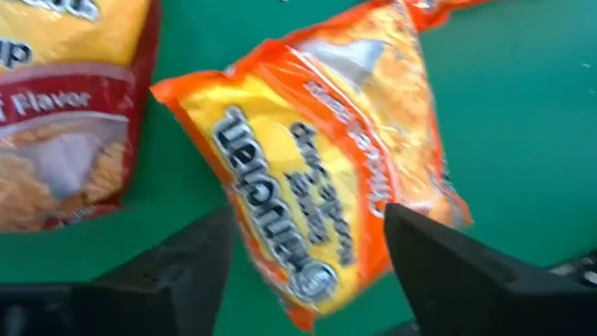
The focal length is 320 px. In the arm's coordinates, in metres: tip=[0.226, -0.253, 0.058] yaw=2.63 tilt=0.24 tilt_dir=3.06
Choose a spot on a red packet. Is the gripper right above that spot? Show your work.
Red packet: at (45, 107)
Spot straight below the gripper: (294, 194)
Gap right in the image ≈ -0.090 m
Gap up in the image ≈ 0.036 m
Image right, in the arm's axes = (cos(yaw), sin(yaw)) = (cos(2.63), sin(2.63)) = (-0.872, 0.490)
Image up, in the arm's axes = (-sin(yaw), cos(yaw)) = (-0.490, -0.872)
Move = gap right × image right + gap up × image up = -0.090 × (-0.872, 0.490) + 0.036 × (-0.490, -0.872) = (0.061, -0.075) m
Goal = tip + move = (0.226, -0.253) + (0.061, -0.075) = (0.287, -0.328) m
Distance to move = √(0.061² + (-0.075)²) = 0.097 m
Lined up (within 0.02 m)? 0.097 ≥ 0.02, so no
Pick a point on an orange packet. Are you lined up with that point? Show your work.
Orange packet: at (323, 177)
Spot straight below the gripper: (294, 194)
Gap right in the image ≈ 0.012 m
Gap up in the image ≈ 0.007 m
Image right, in the arm's axes = (cos(yaw), sin(yaw)) = (cos(2.63), sin(2.63)) = (-0.872, 0.490)
Image up, in the arm's axes = (-sin(yaw), cos(yaw)) = (-0.490, -0.872)
Move = gap right × image right + gap up × image up = 0.012 × (-0.872, 0.490) + 0.007 × (-0.490, -0.872) = (-0.014, 0.000) m
Goal = tip + move = (0.226, -0.253) + (-0.014, 0.000) = (0.212, -0.253) m
Distance to move = √((-0.014)² + 0.000²) = 0.014 m
Lined up (within 0.02 m)? 0.014 < 0.02, so yes
